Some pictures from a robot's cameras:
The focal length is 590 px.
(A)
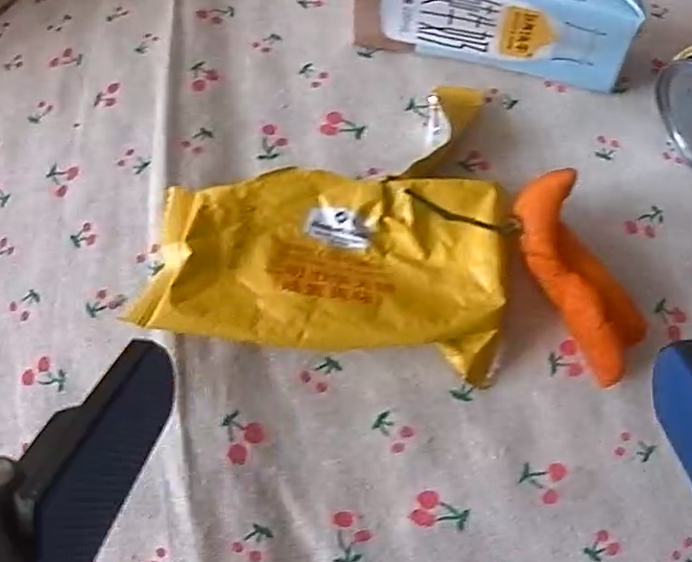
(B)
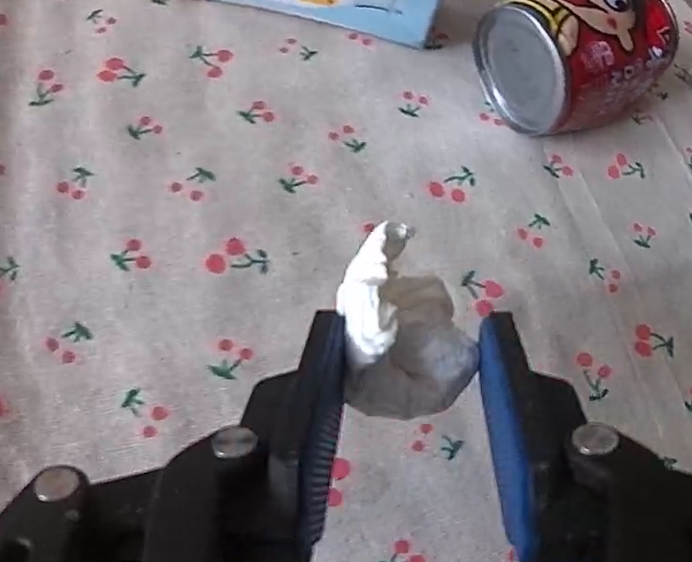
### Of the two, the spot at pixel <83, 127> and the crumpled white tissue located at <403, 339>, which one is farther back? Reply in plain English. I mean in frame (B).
I'd go with the spot at pixel <83, 127>.

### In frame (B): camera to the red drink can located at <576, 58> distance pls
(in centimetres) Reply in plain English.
Looks like 17.9 centimetres.

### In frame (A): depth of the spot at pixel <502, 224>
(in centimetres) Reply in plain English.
About 20.1 centimetres.

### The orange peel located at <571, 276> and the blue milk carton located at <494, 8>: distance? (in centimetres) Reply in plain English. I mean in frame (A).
Best guess: 11.0 centimetres.

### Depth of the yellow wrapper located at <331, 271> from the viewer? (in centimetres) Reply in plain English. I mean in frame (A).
19.4 centimetres.

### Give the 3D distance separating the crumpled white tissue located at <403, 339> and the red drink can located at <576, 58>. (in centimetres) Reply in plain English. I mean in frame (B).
Roughly 12.4 centimetres in a straight line.

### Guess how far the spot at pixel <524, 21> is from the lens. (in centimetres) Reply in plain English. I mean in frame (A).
The depth is 21.0 centimetres.

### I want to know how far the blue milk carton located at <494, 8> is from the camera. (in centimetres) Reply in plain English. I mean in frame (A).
The blue milk carton located at <494, 8> sits about 20.8 centimetres away.

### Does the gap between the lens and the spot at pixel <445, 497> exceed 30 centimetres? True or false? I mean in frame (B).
false

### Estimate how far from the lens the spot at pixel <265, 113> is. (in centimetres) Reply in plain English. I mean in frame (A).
Somewhere near 23.8 centimetres.

